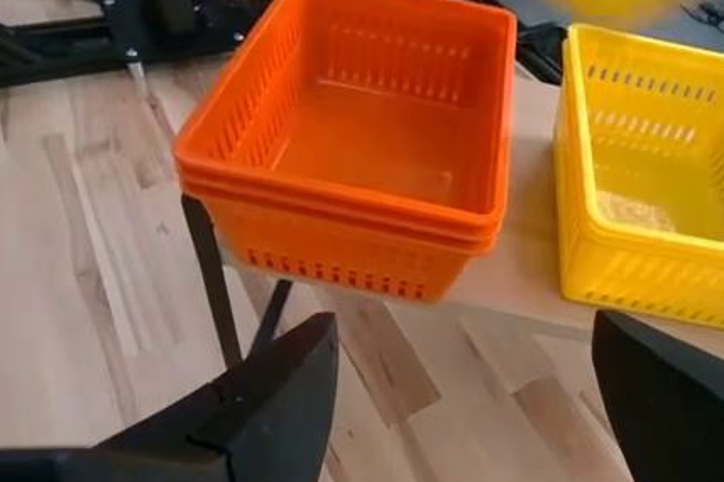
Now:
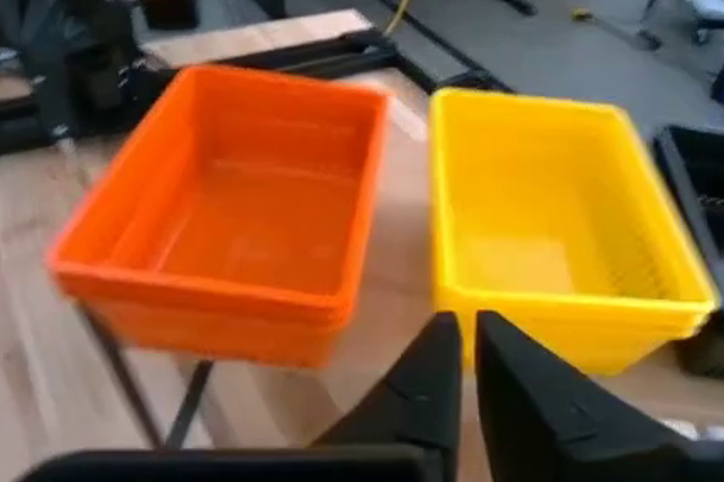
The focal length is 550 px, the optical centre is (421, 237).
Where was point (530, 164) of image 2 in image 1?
[655, 105]
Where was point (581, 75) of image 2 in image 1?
hidden
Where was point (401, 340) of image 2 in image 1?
[516, 279]
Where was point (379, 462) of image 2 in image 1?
on the gripper
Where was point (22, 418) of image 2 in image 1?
[99, 335]
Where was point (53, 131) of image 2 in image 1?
[125, 53]
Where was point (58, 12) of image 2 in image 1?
out of view
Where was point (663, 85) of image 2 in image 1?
out of view
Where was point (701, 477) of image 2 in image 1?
on the gripper
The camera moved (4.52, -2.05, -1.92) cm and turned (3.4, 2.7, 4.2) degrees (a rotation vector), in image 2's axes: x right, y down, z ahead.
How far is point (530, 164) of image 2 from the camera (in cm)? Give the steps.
Same point in image 1: (655, 105)
Lens distortion: small
With the camera's turn undone = (655, 105) rotated by (-3.4, -2.7, -4.2) degrees = (613, 126)
Parallax in x = 613 - 530 = 83 px
Pixels from centre = 613 - 421 = 192 px
Depth = (focal length × move right - pixels from centre × move ahead) / parallax = (550 × 4.52 - 192 × (-1.92)) / 83 = (2486 - (-368.64)) / 83 = 2854.64 / 83 = 34.4 cm
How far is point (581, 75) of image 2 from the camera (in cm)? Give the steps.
Same point in image 1: hidden, so can't triangulate
Depth ≈ 285.9 cm
